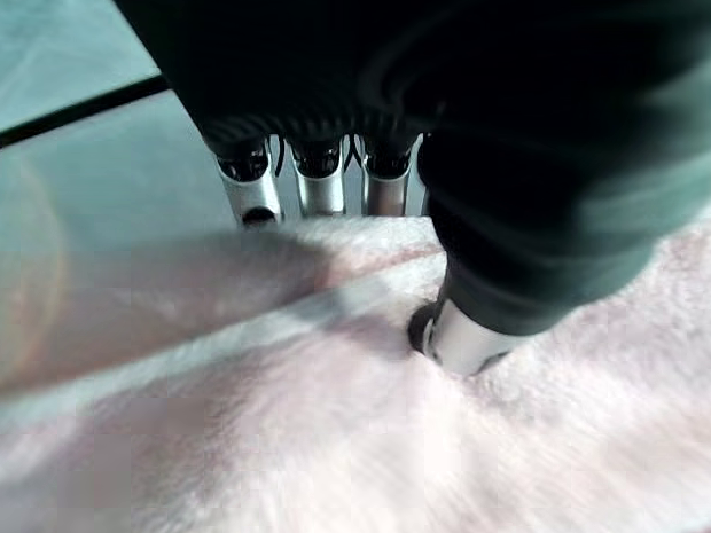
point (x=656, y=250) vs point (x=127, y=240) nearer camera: Point (x=656, y=250)
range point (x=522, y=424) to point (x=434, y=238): 0.06 m
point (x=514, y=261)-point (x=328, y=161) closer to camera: Point (x=514, y=261)
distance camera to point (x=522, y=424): 0.10 m
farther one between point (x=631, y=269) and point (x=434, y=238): Point (x=434, y=238)
